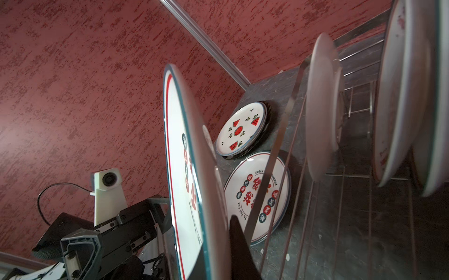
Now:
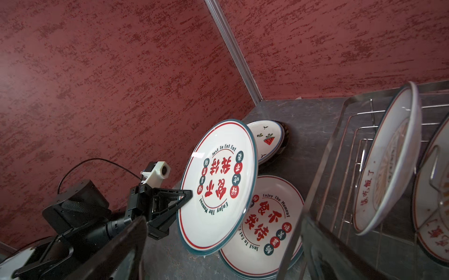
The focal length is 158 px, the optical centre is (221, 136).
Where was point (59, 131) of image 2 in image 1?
[78, 166]
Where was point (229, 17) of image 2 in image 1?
[195, 17]
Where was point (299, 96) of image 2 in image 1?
[281, 70]
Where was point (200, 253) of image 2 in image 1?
moved
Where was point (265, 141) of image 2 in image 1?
[252, 122]
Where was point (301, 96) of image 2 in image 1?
[282, 69]
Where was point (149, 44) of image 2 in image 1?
[131, 68]
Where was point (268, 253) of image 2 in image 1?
[262, 220]
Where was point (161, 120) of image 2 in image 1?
[160, 131]
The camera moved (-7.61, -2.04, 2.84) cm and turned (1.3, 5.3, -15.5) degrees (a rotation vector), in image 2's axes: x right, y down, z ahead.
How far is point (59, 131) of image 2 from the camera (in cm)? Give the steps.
In image 1: (78, 166)
Lens distortion: small
Without the rotation = (78, 166) rotated by (-1.3, -5.3, 15.5) degrees = (45, 127)
Parallax in x = 45 - 59 = -14 px
Pixels from centre = 45 - 221 = -176 px
Depth = (focal length * move right - pixels from centre * move ahead) / parallax = (158 * (-7.61) - (-176) * 2.84) / (-14) = (-1202.38 - (-499.84)) / (-14) = -702.54 / (-14) = 50.2 cm
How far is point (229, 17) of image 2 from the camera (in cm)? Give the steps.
In image 1: (195, 17)
Lens distortion: small, but non-square pixels can throw off triangulation
Depth: about 63.9 cm
